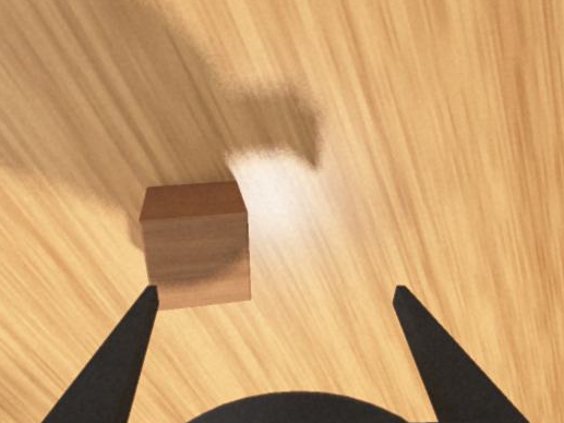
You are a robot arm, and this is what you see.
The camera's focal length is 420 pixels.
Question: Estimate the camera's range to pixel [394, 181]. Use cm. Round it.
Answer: 24

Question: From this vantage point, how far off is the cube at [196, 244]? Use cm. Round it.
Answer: 18

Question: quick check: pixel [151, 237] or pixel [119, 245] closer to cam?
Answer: pixel [151, 237]

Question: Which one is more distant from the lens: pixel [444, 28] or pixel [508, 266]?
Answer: pixel [508, 266]

